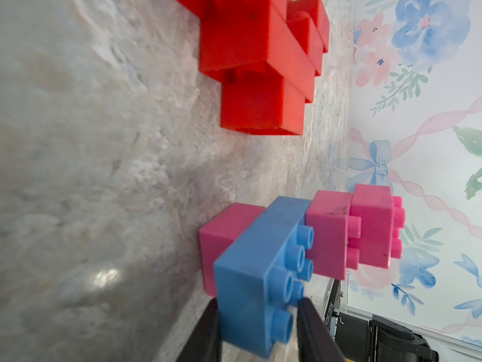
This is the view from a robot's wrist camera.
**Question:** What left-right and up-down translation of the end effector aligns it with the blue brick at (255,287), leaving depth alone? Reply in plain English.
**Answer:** 1 mm left and 26 mm up, roughly.

